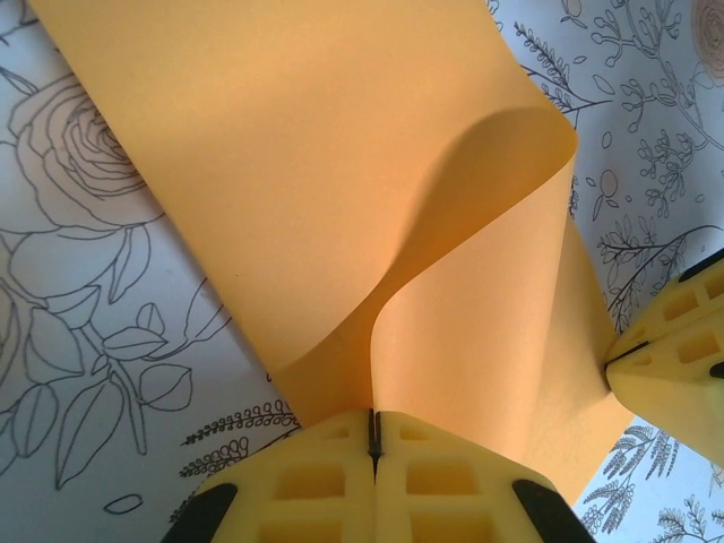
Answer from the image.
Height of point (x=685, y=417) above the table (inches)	1.0
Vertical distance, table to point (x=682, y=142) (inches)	0.0
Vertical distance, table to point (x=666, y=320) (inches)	0.6
